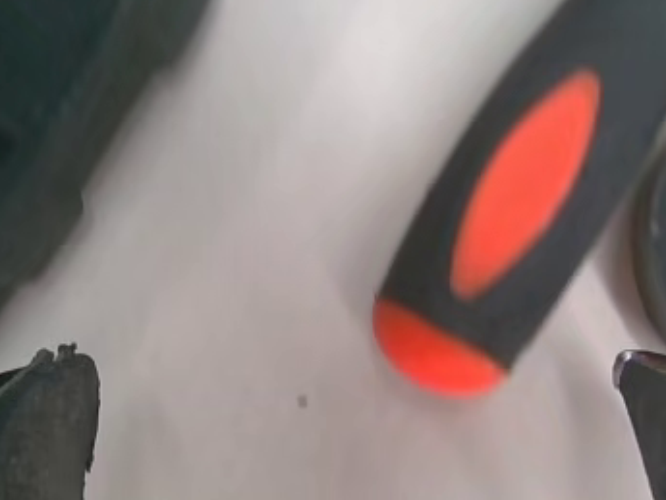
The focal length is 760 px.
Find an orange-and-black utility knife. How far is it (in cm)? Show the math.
Pixel: (555, 149)
Endpoints: (516, 66), (648, 153)
Size in the image = sqrt((648 - 516)^2 + (153 - 66)^2) = 158 px
True size: about 2.3 cm
Distance from the camera = focal length * true size / size in the image = 760 * 2.3 / 158 = 11.1 cm
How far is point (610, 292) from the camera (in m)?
0.111
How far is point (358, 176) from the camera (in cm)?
12.4
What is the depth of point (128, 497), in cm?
13.1
